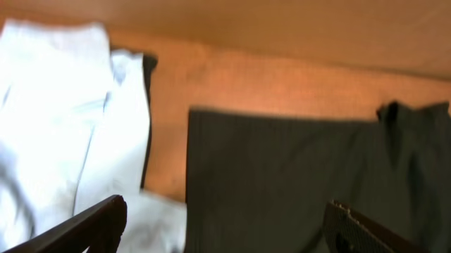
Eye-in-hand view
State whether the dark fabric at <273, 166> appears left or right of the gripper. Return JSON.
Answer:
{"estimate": "right"}
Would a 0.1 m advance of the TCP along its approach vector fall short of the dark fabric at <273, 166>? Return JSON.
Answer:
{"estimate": true}
